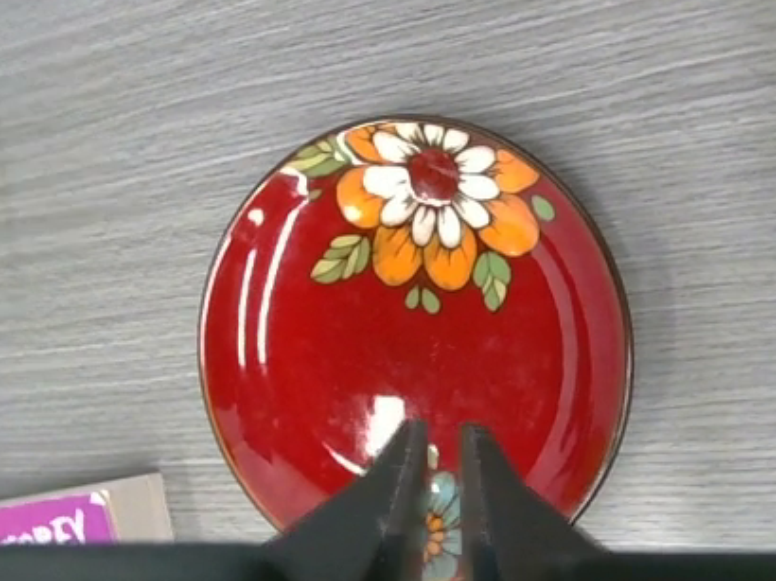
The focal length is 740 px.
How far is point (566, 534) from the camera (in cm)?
8.9
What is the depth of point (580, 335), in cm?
22.9
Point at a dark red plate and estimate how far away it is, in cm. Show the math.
Location: (409, 273)
Edge pixels: (212, 265), (623, 421)
Apparent size = sqrt((623 - 212)^2 + (421 - 265)^2) = 440 px
Physical size: about 15.4 cm
Distance = focal length * physical size / apparent size = 740 * 15.4 / 440 = 25.9 cm
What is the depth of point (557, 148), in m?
0.242
